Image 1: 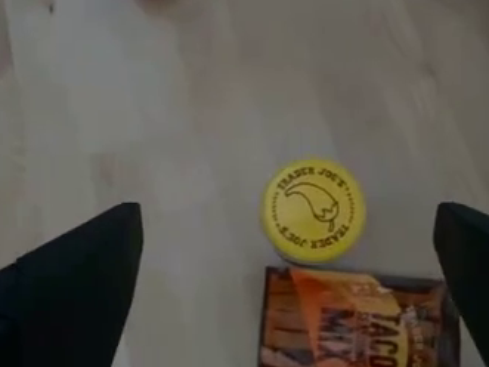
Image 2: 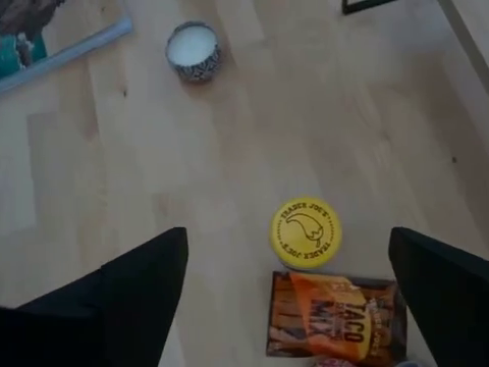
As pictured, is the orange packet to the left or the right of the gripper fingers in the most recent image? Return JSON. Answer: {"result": "right"}
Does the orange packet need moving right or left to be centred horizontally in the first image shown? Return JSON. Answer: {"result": "left"}
